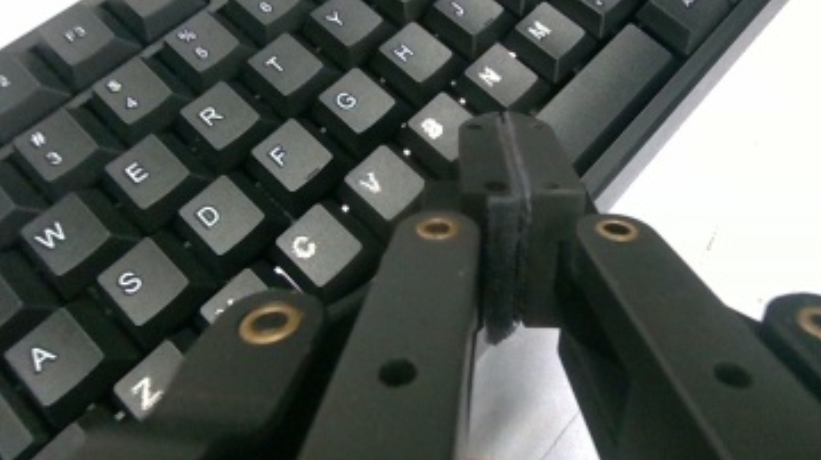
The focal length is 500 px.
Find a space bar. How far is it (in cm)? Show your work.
Pixel: (605, 76)
Edges: (580, 72), (628, 114)
Apparent size = √((628 − 580)² + (114 − 72)²) = 64 px
Actual size ≈ 1.5 cm
Distance = focal length × actual size ÷ apparent size = 500 × 1.5 ÷ 64 = 11.7 cm
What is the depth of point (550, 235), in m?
0.076
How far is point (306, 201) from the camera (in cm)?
10.6
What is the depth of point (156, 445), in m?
0.042
